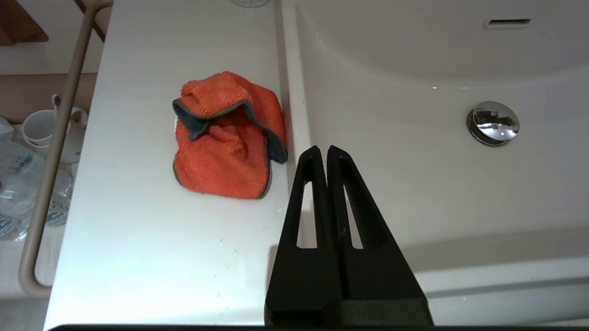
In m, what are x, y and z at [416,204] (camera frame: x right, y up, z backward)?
(0.143, -0.046, -0.353)

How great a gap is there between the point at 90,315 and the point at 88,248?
0.187ft

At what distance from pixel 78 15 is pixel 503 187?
67.6 cm

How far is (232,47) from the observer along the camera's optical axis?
1.258ft

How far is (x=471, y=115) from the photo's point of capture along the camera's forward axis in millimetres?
412

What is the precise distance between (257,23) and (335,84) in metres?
0.131

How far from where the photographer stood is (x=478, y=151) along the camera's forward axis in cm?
39.7

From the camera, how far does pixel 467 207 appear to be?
359 millimetres

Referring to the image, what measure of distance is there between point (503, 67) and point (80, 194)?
54.5 centimetres

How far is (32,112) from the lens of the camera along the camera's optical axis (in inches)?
29.15

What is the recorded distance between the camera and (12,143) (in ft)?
1.921

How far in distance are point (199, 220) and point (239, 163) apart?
0.068 meters

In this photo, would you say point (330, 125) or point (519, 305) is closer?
point (519, 305)

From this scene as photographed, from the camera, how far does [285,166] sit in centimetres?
31.6

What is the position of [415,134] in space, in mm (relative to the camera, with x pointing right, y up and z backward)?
(159, 40, -398)

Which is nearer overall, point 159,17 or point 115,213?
point 115,213

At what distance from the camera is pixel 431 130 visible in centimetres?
40.5

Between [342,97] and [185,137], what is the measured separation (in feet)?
0.677

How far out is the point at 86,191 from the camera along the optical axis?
294 mm

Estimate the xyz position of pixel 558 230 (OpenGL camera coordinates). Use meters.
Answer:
(0.309, -0.076, -0.349)
